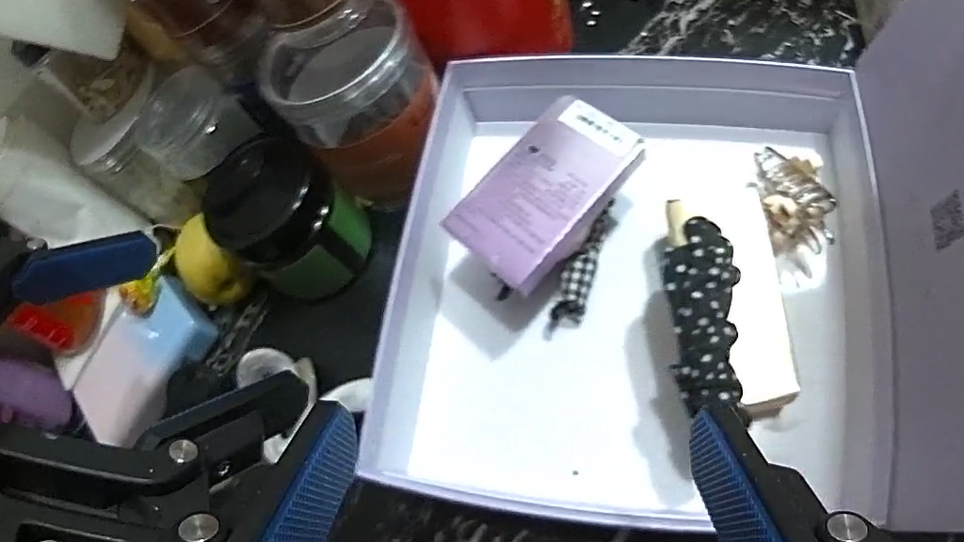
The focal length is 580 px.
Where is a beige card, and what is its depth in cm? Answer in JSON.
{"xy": [765, 325], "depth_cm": 23.3}
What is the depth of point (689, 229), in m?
0.24
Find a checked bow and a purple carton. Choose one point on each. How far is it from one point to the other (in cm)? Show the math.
Checked bow: pixel (583, 270), depth ≈ 27.9 cm
Purple carton: pixel (545, 204), depth ≈ 25.5 cm
Gap in the image plane ≈ 3.5 cm
Depth gap = 27.9 - 25.5 = 2.4 cm
Straight-line distance = sqrt(gap in the image plane^2 + depth gap^2) = sqrt(3.5^2 + 2.4^2) = 4.2 cm
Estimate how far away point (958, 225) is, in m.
0.17
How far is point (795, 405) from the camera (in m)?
0.25
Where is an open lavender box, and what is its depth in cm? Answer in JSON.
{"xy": [536, 392], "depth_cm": 27.9}
